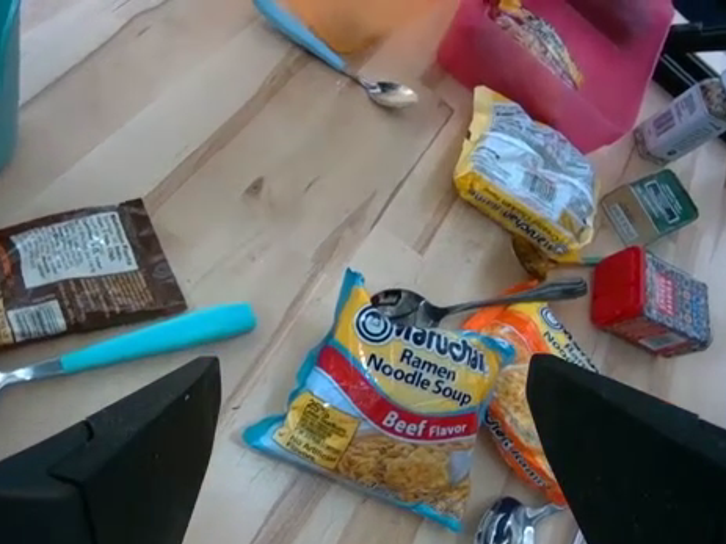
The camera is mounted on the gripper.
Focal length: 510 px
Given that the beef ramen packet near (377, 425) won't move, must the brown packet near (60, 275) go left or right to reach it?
Right
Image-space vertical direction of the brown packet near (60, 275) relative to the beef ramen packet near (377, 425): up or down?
Up
